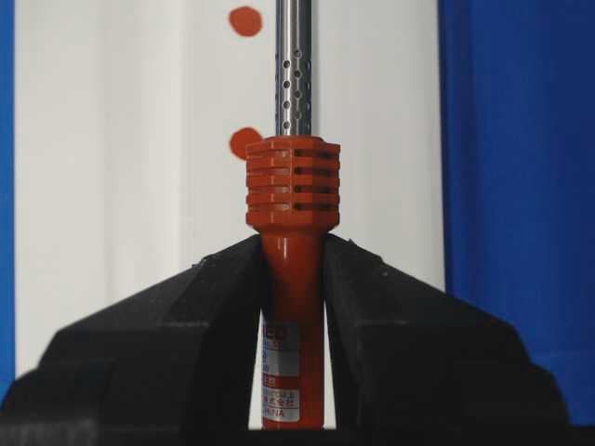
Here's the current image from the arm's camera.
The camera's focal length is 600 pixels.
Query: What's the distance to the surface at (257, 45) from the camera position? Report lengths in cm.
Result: 32.1cm
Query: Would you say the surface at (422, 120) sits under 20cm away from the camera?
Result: no
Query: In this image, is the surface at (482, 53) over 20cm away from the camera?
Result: yes
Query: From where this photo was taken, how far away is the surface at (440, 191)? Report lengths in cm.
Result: 33.0cm
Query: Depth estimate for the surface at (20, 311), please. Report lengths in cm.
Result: 29.6cm
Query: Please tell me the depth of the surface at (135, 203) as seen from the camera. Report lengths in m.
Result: 0.307m
